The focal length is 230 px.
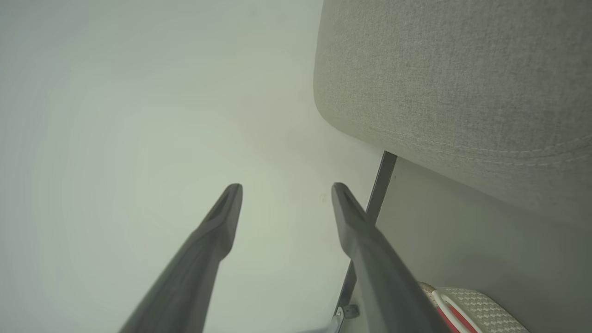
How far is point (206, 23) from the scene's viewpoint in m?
0.483

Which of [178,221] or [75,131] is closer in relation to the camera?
[75,131]

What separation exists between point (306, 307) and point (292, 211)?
18.03 inches

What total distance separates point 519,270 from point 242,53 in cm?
70.5

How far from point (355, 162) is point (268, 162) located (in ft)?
0.868

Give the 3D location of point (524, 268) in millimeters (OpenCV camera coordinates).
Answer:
(393, 149, 371)

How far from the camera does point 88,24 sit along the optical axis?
438 millimetres

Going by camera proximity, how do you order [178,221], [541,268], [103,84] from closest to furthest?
[541,268] < [103,84] < [178,221]

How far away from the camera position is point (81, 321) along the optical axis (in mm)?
723

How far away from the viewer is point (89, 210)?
1.927 ft

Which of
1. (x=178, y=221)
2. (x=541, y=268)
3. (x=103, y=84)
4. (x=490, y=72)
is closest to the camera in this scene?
(x=490, y=72)

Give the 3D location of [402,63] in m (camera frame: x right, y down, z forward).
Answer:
(0.094, -0.108, 0.201)

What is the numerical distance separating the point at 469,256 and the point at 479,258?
2.2cm

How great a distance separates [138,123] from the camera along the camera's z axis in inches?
21.06

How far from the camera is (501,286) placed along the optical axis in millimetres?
405

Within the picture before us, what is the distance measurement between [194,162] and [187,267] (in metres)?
0.589

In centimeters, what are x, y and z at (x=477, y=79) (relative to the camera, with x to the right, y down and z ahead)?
(11.6, -6.7, 14.2)

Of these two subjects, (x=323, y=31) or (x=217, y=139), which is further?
(x=217, y=139)

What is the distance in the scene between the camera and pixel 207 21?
48.2cm

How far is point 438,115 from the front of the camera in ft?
0.583

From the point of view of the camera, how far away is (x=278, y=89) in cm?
56.5

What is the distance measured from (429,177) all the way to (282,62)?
473 millimetres
